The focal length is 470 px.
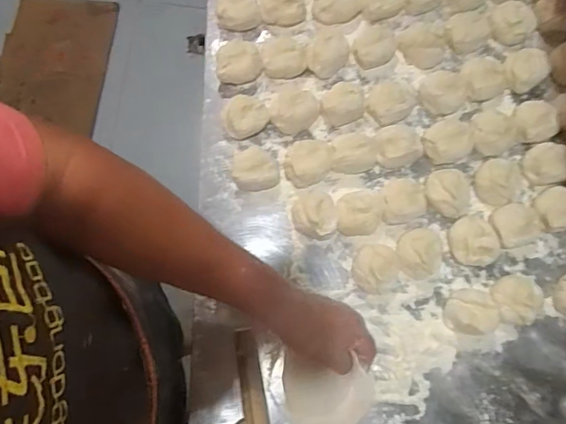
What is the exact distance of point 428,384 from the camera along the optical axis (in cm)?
50.7

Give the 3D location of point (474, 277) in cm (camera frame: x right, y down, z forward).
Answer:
(21.8, 7.5, 53.2)

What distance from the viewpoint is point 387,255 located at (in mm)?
504

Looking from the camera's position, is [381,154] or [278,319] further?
[381,154]

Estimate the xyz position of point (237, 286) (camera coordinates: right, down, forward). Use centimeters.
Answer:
(-3.8, 6.2, 39.1)

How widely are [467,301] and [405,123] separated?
0.218 meters

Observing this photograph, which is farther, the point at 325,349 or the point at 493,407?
the point at 493,407

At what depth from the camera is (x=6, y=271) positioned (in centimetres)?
24.0

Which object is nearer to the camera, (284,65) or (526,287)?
(526,287)

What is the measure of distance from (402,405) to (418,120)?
1.075 ft

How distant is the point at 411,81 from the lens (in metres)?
0.572

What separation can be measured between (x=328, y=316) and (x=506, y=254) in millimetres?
251

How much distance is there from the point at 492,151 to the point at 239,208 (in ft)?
1.000

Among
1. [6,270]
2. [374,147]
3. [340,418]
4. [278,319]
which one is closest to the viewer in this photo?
[6,270]

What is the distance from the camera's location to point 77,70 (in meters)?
1.360

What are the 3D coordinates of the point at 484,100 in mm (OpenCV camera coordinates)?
(246, -136, 569)

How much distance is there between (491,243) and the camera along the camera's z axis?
1.658 feet

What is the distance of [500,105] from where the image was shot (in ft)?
1.871

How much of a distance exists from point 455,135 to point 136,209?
0.370m

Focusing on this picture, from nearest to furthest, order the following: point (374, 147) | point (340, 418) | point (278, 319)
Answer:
point (278, 319) → point (340, 418) → point (374, 147)

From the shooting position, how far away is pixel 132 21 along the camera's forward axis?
4.747 ft

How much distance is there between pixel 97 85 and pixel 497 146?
1196 millimetres

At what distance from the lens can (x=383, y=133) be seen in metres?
0.544
